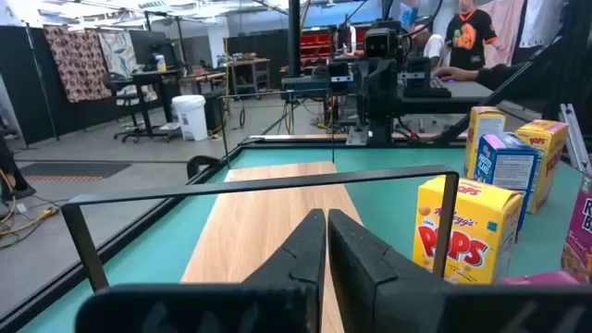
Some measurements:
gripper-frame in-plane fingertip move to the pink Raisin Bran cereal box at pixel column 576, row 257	right: 25.0 cm and down: 11.8 cm
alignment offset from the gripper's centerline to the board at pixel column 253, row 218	left: 6.8 cm and down: 13.3 cm
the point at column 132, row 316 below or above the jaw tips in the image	below
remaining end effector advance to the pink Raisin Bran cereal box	13.9 cm
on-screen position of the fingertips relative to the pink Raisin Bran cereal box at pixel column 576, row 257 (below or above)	above
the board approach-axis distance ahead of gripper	24.1 cm
